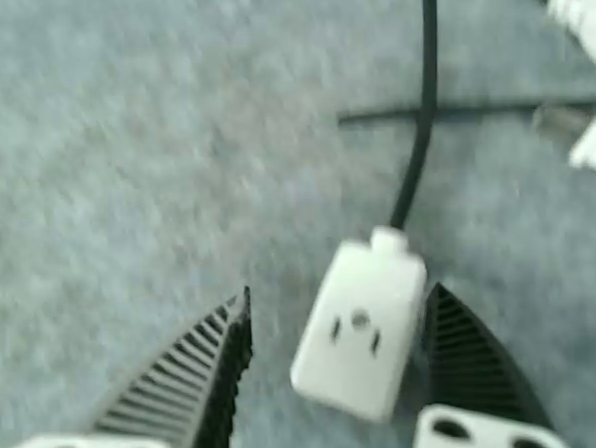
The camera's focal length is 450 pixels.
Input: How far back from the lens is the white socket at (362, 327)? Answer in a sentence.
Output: The camera is separated from the white socket at (362, 327) by 12.9 cm.
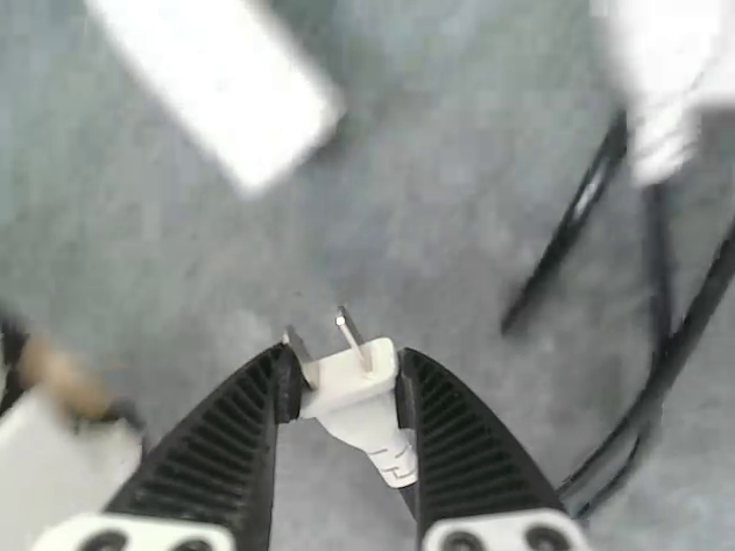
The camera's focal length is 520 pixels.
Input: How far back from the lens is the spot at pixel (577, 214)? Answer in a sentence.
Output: The camera is separated from the spot at pixel (577, 214) by 13.5 cm.
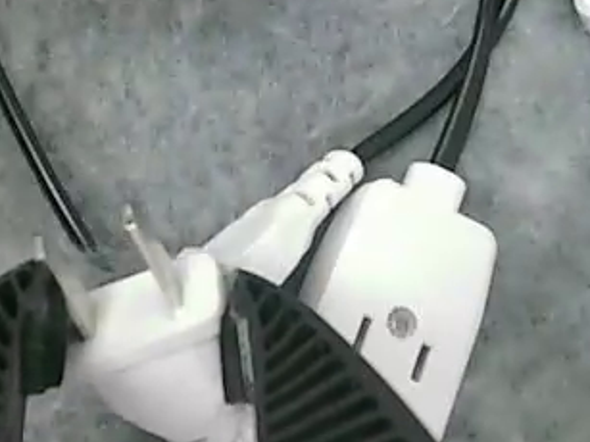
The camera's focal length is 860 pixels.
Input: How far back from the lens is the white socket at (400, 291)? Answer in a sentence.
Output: The camera is separated from the white socket at (400, 291) by 16.1 cm.
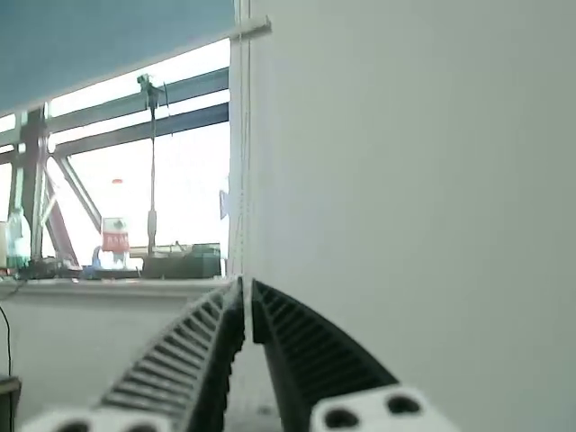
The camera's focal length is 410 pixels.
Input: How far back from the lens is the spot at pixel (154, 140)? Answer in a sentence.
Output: The camera is separated from the spot at pixel (154, 140) by 109.2 cm.
